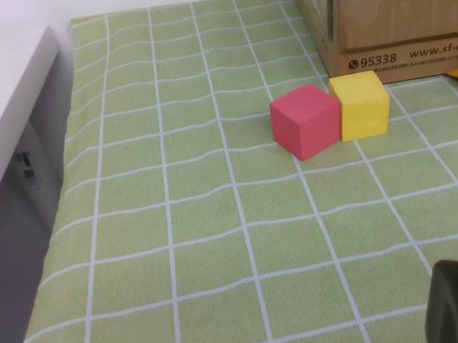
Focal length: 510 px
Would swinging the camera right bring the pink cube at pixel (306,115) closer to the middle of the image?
yes
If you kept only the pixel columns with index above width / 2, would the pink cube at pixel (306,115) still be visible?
yes
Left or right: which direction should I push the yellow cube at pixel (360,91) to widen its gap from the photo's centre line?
right
